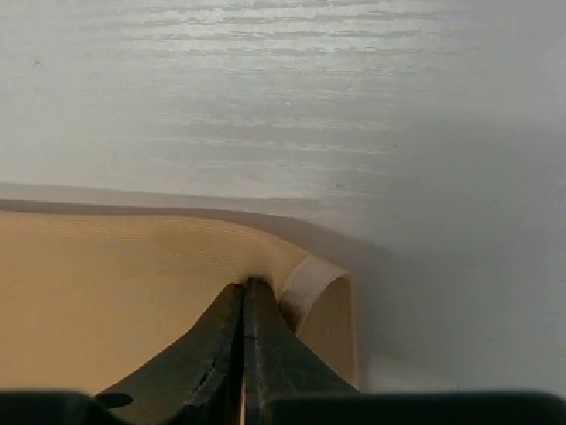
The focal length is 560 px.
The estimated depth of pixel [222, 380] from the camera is 3.3 in.
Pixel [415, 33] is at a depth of 4.7 in.
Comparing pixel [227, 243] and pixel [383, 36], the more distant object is pixel [227, 243].
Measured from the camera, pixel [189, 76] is 5.5 in away.
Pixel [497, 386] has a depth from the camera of 5.4 in.
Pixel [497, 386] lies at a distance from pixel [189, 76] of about 4.3 in.
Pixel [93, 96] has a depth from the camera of 6.0 in.
